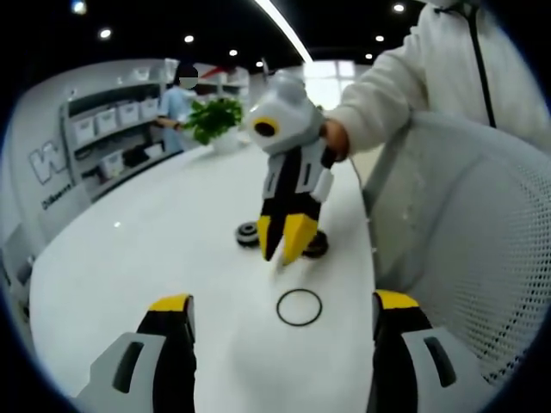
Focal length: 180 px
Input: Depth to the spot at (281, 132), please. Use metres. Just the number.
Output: 0.179
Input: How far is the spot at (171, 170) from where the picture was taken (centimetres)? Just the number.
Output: 75.9
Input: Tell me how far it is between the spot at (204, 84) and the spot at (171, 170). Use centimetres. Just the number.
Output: 287.2
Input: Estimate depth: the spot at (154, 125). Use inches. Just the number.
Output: 83.5
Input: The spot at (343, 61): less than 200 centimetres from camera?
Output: Nope.
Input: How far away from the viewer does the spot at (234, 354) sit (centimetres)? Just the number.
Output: 11.9
